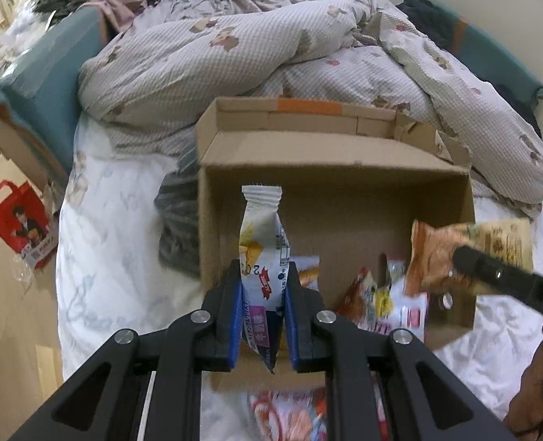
Estimate depth: the point at (262, 79). Use cm. 37.2 centimetres
Which has the larger distance to the camera, the point at (167, 351) or the rumpled checked duvet at pixel (242, 54)? the rumpled checked duvet at pixel (242, 54)
Tell me how far into the scene the white-and-blue snack pouch at pixel (262, 237) sits, measured from the camera. Use cm. 10.0 centimetres
Compare the depth of the point at (297, 168) and the white-sheeted bed at pixel (104, 252). Which is farther? the white-sheeted bed at pixel (104, 252)
Which lies at the greater depth: the point at (352, 49) or the point at (92, 248)? the point at (352, 49)
What is the distance between the camera and the point at (384, 285)? Use cm. 28.9 centimetres
